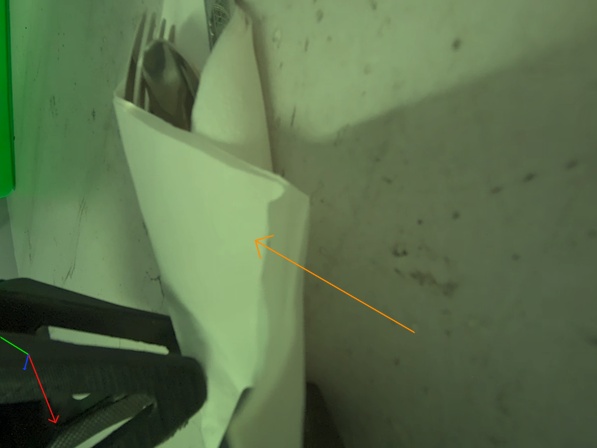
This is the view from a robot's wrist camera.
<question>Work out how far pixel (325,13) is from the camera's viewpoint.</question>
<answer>7.6 centimetres</answer>
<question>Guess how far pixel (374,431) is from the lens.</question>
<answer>8.6 centimetres</answer>
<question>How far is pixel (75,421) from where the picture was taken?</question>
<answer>12.4 centimetres</answer>
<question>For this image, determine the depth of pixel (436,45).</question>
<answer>6.3 centimetres</answer>
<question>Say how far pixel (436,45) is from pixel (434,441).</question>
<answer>7.5 centimetres</answer>
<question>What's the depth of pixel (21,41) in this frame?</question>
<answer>30.4 centimetres</answer>
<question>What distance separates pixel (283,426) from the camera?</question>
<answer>7.7 centimetres</answer>
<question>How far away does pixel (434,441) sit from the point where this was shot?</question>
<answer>7.6 centimetres</answer>
